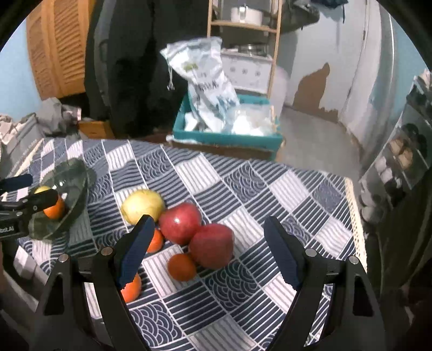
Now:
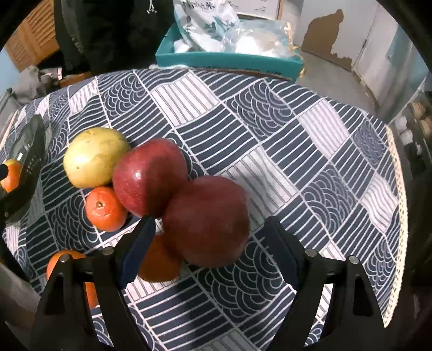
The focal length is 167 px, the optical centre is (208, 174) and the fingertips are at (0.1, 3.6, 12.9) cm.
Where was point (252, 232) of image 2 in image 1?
[237, 256]
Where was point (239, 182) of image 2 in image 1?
[229, 227]
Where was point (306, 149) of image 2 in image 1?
[273, 207]
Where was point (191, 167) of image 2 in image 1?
[202, 219]
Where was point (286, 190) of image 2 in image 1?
[258, 232]
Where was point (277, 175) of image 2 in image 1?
[253, 224]
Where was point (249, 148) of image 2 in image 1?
[236, 208]
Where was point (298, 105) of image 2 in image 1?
[270, 178]
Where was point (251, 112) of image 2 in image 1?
[239, 185]
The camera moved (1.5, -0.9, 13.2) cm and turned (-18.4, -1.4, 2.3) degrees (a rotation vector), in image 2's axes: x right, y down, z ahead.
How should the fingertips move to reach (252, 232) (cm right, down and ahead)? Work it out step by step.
Same point in image 1: (237, 256)
Lens distortion: too large to triangulate
Depth: about 15.9 cm
Right of the camera: about 4.5 cm
Down from the camera: about 5.9 cm
Offset = (right, down, depth) - fingertips = (4.5, 5.9, 15.9) - (0.1, 3.6, 12.9) = (4.4, 2.3, 3.0) cm
Would the fingertips close on that exact spot? no
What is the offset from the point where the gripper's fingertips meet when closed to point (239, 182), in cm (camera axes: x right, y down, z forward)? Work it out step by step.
Same point in image 1: (229, 227)
Lens distortion: too large to triangulate
Depth: about 17.7 cm
Right of the camera = (x - centre x) * depth / focal length = (239 - 208) * 17.7 / 167 = 3.3 cm
Down from the camera = (y - centre y) * depth / focal length = (182 - 174) * 17.7 / 167 = 0.8 cm
Offset = (right, down, depth) - fingertips = (3.3, 0.8, 17.7) - (0.1, 3.6, 12.9) = (3.2, -2.8, 4.8) cm
Would the fingertips close on that exact spot? no
